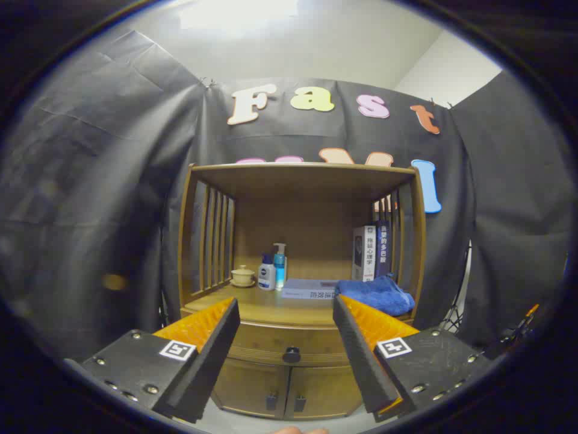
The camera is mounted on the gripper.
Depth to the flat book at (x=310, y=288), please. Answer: around 53.6 cm
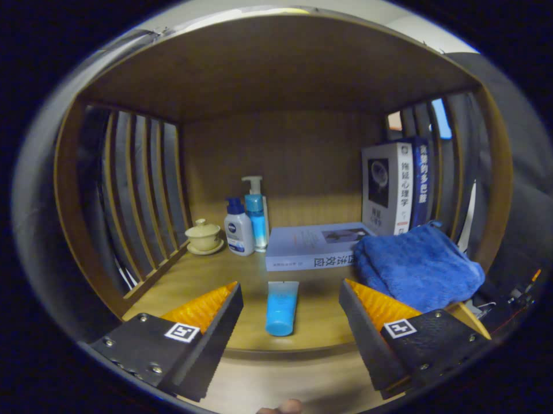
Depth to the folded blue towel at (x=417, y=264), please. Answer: around 18.0 cm
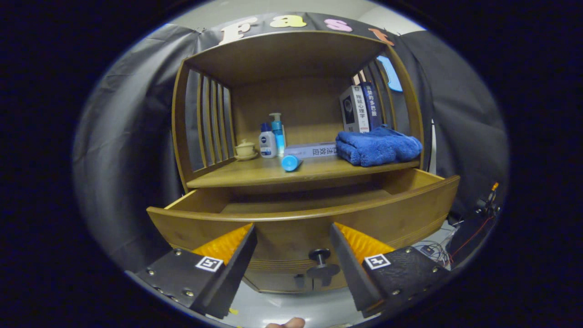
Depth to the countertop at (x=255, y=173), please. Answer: around 30.0 cm
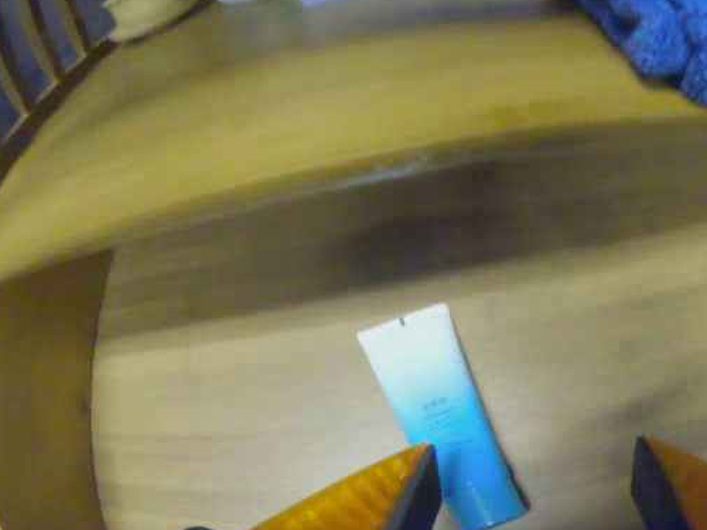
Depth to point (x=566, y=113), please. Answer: around 13.4 cm
